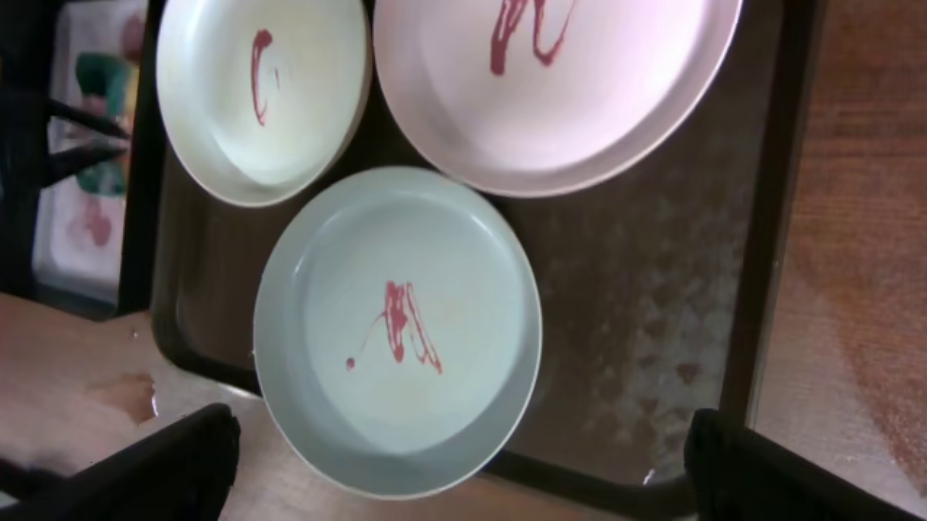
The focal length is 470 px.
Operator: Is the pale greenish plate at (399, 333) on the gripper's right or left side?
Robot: Left.
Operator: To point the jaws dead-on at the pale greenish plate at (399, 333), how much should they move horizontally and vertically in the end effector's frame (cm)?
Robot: Left: 3.7 cm, down: 8.8 cm.
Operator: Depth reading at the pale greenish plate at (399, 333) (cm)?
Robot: About 28.4 cm.
